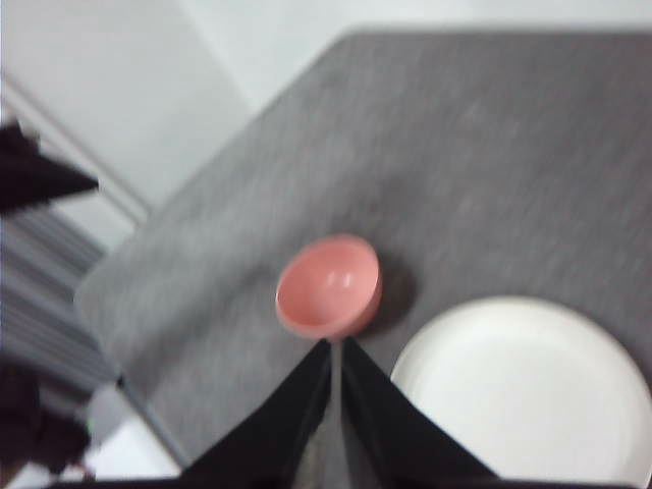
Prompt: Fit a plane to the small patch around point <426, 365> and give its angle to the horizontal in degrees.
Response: around 30 degrees

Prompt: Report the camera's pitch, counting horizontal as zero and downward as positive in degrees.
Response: around 43 degrees

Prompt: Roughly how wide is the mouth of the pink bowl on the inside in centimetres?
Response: around 10.8 cm

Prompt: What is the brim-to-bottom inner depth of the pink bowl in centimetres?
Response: around 5.0 cm

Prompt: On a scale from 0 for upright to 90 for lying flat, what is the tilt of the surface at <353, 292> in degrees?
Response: around 73 degrees

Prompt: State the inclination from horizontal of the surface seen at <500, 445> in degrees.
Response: around 2 degrees

